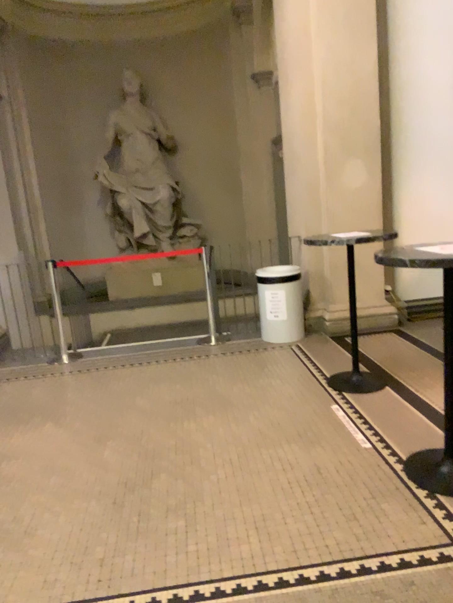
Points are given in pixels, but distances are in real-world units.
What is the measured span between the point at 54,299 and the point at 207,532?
335cm

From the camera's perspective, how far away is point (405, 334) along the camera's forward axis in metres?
4.79

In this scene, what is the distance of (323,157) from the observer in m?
4.83

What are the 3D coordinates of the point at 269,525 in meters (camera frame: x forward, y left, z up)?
(2.20, -0.19, -1.02)

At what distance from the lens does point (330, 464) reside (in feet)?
8.72

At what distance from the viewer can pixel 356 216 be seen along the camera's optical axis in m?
4.92

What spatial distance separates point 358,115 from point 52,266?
332 cm

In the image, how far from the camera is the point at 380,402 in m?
3.34

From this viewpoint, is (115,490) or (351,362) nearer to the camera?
(115,490)

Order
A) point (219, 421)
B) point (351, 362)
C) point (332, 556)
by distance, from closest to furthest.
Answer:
point (332, 556), point (219, 421), point (351, 362)

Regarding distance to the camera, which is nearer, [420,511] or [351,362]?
[420,511]

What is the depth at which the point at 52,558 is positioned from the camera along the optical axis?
6.98ft

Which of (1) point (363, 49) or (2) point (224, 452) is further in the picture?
(1) point (363, 49)

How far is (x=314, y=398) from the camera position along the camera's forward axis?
3545mm

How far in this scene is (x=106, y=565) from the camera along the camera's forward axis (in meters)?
2.05

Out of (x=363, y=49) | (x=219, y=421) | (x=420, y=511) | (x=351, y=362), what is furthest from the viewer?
(x=363, y=49)

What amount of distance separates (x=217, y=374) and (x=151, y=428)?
41.5 inches

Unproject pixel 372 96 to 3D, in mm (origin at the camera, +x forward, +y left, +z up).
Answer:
(4703, -1396, 1882)

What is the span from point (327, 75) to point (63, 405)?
3.80 m

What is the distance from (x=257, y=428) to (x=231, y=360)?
146 cm

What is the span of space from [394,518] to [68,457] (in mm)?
1887

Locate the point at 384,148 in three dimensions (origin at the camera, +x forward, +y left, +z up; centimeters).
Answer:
(490, -157, 145)

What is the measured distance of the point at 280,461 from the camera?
2.73 meters
